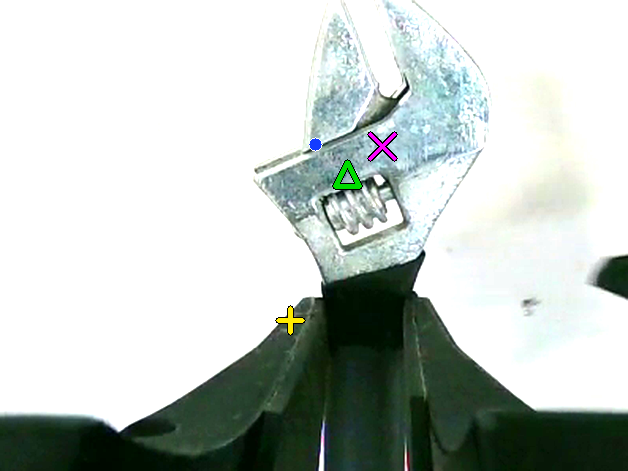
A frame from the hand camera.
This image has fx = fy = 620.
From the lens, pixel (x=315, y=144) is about 12.7 cm away.
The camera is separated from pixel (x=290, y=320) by 12.8 cm.
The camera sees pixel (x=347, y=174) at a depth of 12.9 cm.
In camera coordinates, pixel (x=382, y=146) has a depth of 12.6 cm.
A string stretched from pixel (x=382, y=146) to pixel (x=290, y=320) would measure 4.0 cm.
